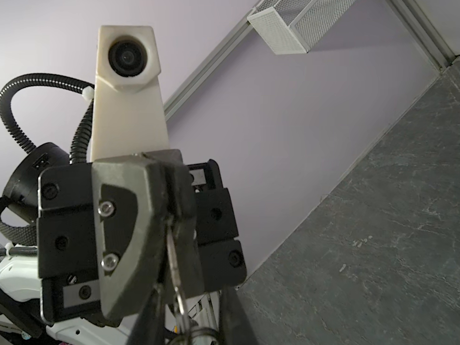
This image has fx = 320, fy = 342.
| fingertip aim correction toward the silver key at (174, 252) | left: 0 centimetres, up: 1 centimetre |
| tool tip to the silver key at (174, 252) along axis | 1 centimetre |
